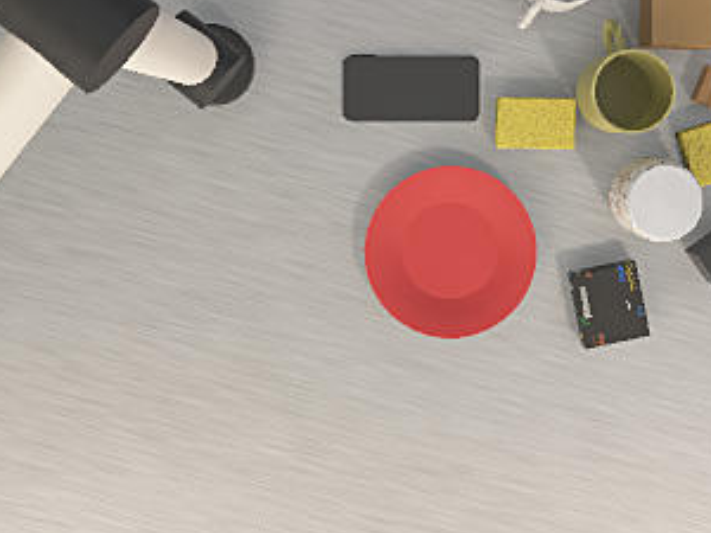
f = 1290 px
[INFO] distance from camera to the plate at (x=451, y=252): 142 centimeters
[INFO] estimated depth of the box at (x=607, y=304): 140 centimeters
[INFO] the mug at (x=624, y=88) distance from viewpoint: 140 centimeters
